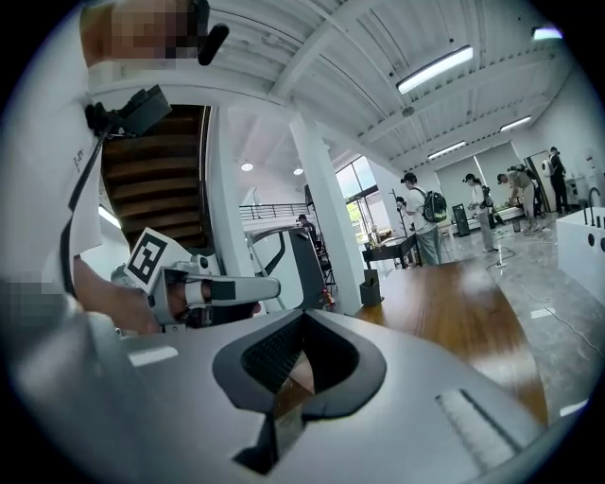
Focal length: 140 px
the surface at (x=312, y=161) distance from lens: 133 cm
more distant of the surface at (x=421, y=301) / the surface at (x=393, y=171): The surface at (x=393, y=171)
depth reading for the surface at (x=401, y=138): 245 cm
